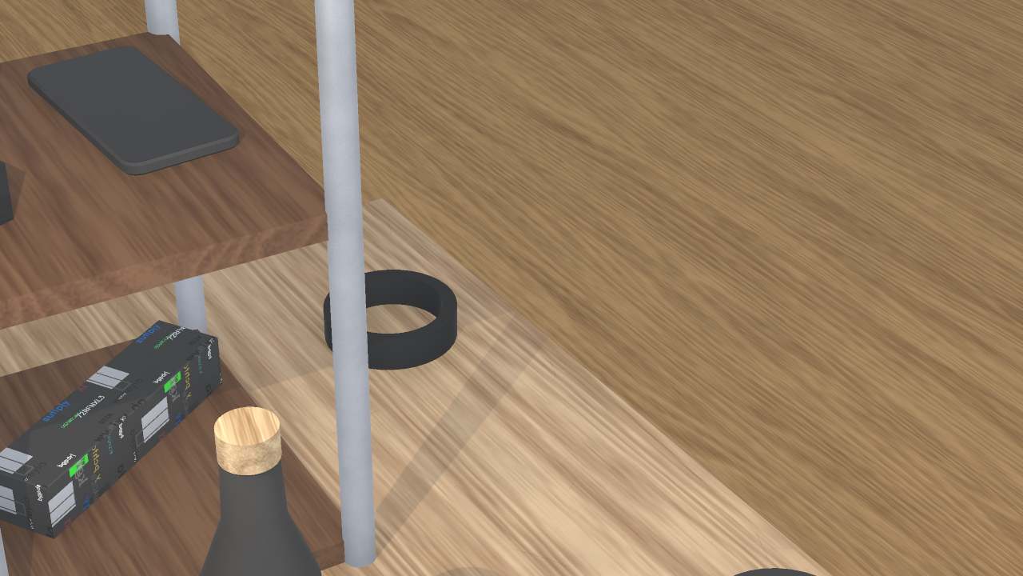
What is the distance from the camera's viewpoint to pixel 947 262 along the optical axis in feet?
8.84

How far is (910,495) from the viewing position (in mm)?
2229

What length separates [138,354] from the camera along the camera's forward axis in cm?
120.2

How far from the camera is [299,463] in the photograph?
46.00 inches

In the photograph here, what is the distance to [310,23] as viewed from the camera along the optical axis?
133.99 inches

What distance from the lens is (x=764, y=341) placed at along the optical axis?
2514 mm

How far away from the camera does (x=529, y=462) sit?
119.9cm

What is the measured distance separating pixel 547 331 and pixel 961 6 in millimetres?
1399

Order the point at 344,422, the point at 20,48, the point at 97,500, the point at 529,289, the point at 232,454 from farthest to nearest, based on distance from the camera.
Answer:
the point at 20,48 > the point at 529,289 > the point at 97,500 > the point at 344,422 > the point at 232,454

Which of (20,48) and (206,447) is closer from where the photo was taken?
(206,447)

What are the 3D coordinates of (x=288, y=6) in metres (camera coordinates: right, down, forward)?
(-0.422, -0.533, 3.468)

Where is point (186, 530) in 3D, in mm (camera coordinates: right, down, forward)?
(-197, 147, 1111)

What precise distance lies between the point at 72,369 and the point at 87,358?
0.049 feet

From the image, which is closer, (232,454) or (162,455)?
(232,454)

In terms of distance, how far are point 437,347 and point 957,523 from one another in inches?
42.98

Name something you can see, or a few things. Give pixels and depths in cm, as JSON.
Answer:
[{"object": "phone", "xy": [133, 110], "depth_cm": 106.8}]

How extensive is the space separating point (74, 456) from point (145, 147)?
0.21 m

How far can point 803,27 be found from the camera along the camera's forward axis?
11.178 ft
